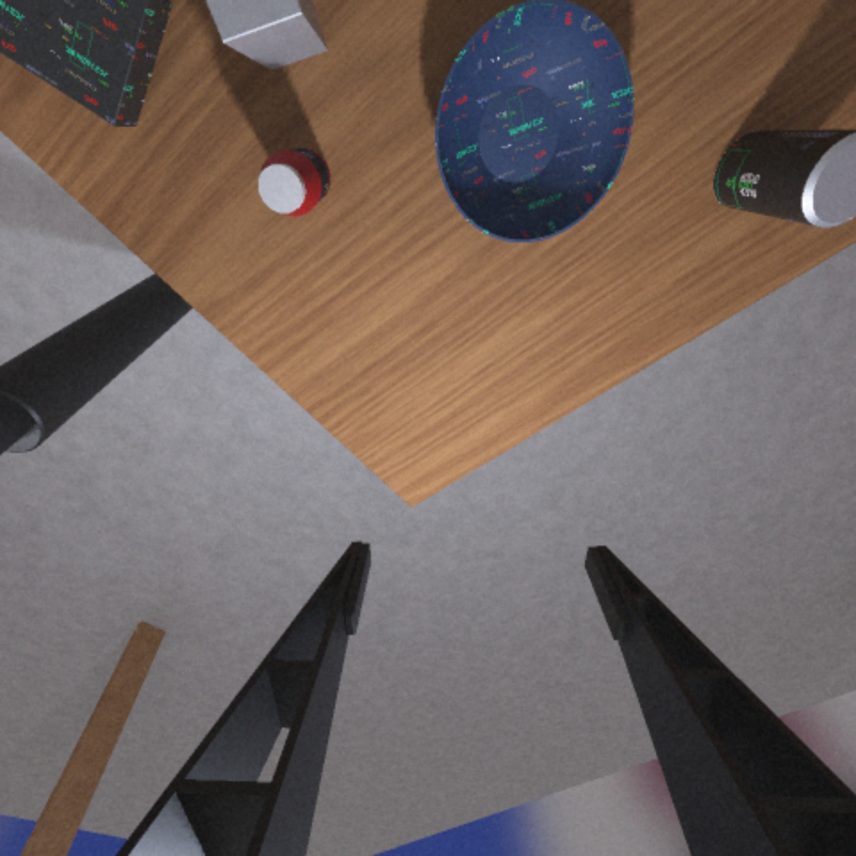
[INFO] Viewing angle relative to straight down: 34°
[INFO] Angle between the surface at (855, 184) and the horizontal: 0°
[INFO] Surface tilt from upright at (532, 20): 31°
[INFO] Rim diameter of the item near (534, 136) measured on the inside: 15.8 centimeters
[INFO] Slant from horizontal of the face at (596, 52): 58°
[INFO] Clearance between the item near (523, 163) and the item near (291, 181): 9.5 centimeters
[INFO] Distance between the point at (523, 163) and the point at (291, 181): 22.6 centimeters
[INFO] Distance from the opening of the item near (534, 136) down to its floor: 5.1 centimeters
